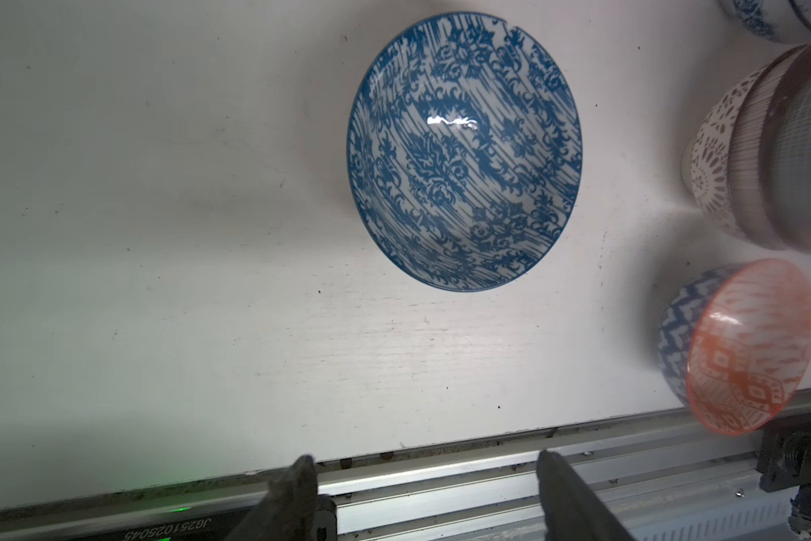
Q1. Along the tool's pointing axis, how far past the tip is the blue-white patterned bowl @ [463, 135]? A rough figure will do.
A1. approx. 6 inches

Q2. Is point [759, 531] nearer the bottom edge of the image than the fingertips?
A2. yep

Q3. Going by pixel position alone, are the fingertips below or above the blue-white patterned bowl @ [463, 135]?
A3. below

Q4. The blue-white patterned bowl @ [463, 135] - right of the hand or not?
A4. yep

